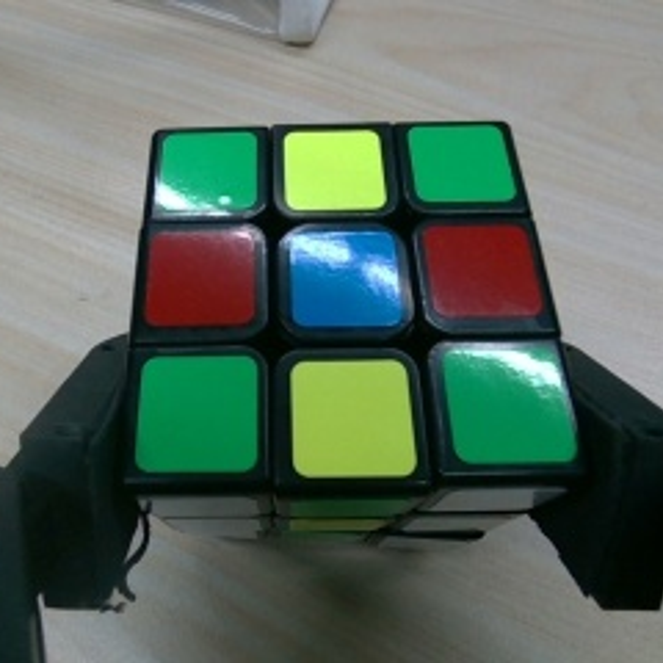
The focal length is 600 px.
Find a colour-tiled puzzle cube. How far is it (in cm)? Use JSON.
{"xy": [349, 401], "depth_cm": 6.5}
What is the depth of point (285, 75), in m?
0.192
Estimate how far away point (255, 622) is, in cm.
12.1
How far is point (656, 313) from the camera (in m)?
0.150
